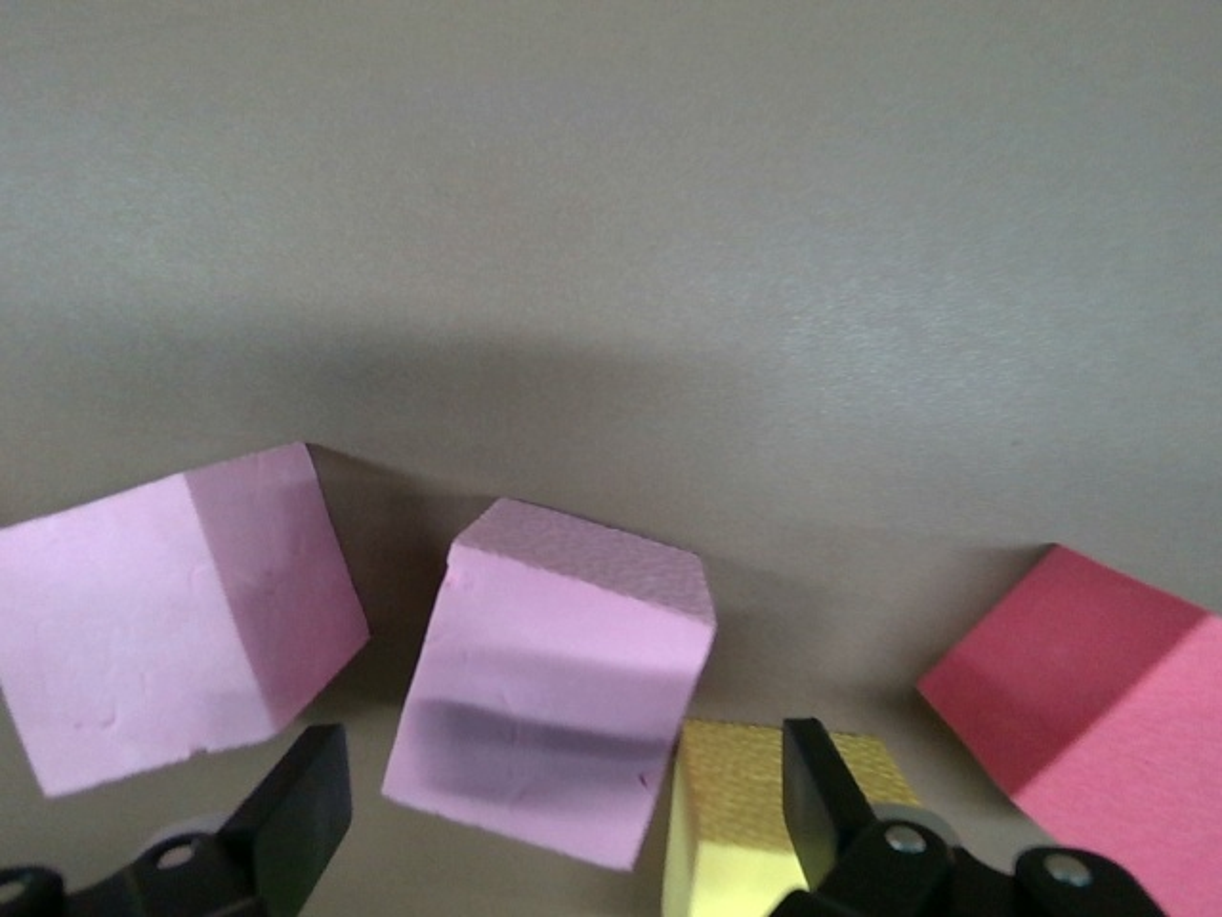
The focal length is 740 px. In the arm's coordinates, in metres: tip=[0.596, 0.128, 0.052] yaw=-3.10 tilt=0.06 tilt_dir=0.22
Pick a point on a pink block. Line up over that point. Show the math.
Pink block: at (552, 705)
Where the gripper would land: (567, 730)
Error right in the picture: about -0.003 m
Error up in the picture: about 0.007 m
Picture right, in the arm's axes = (cos(yaw), sin(yaw)) = (cos(-3.10), sin(-3.10)) = (-0.999, -0.042)
Picture up, in the arm's axes = (-sin(yaw), cos(yaw)) = (0.042, -0.999)
Move = error right * picture right + error up * picture up = -0.003 * (-0.999, -0.042) + 0.007 * (0.042, -0.999) = (0.003, -0.007) m
Target = tip + move = (0.596, 0.128) + (0.003, -0.007) = (0.599, 0.121) m
Length of the move = sqrt(0.003^2 + (-0.007)^2) = 0.008 m
Lined up before the move (within 0.02 m)? 0.008 < 0.02, so yes
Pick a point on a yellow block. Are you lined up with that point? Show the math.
Yellow block: at (766, 822)
Where the gripper would land: (567, 730)
Error right in the picture: about 0.047 m
Error up in the picture: about -0.030 m
Picture right, in the arm's axes = (cos(yaw), sin(yaw)) = (cos(-3.10), sin(-3.10)) = (-0.999, -0.042)
Picture up, in the arm's axes = (-sin(yaw), cos(yaw)) = (0.042, -0.999)
Move = error right * picture right + error up * picture up = 0.047 * (-0.999, -0.042) + (-0.030) * (0.042, -0.999) = (-0.048, 0.028) m
Target = tip + move = (0.596, 0.128) + (-0.048, 0.028) = (0.548, 0.156) m
Length of the move = sqrt((-0.048)^2 + 0.028^2) = 0.056 m
Lined up (within 0.02 m)? 0.056 >= 0.02, so no
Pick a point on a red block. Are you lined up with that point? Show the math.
Red block: at (1087, 690)
Where the gripper would land: (567, 730)
Error right in the picture: about 0.118 m
Error up in the picture: about 0.006 m
Picture right, in the arm's axes = (cos(yaw), sin(yaw)) = (cos(-3.10), sin(-3.10)) = (-0.999, -0.042)
Picture up, in the arm's axes = (-sin(yaw), cos(yaw)) = (0.042, -0.999)
Move = error right * picture right + error up * picture up = 0.118 * (-0.999, -0.042) + 0.006 * (0.042, -0.999) = (-0.118, -0.011) m
Target = tip + move = (0.596, 0.128) + (-0.118, -0.011) = (0.478, 0.117) m
Length of the move = sqrt((-0.118)^2 + (-0.011)^2) = 0.119 m
Lined up (within 0.02 m)? 0.119 >= 0.02, so no
